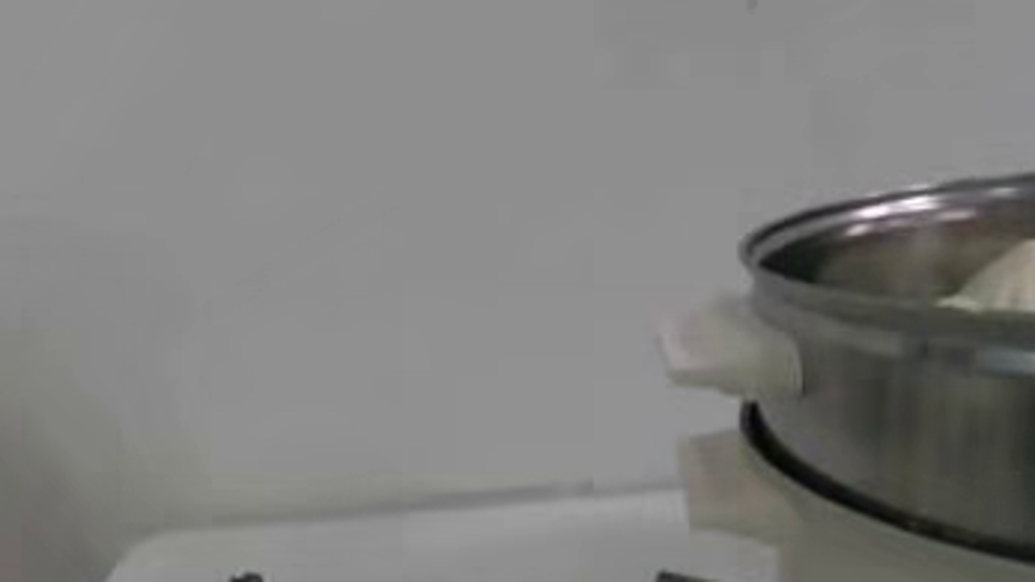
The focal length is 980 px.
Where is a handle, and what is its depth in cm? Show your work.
Location: (732, 353)
Opposite edges: (660, 347), (797, 347)
Size in pixels = 797 − 660 = 137 px
Physical size ≈ 4.8 cm
Distance from the camera = focal length × physical size ÷ size in pixels = 980 × 4.8 ÷ 137 = 34.3 cm
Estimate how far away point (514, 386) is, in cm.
70.5
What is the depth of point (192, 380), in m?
0.729
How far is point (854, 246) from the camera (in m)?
0.444
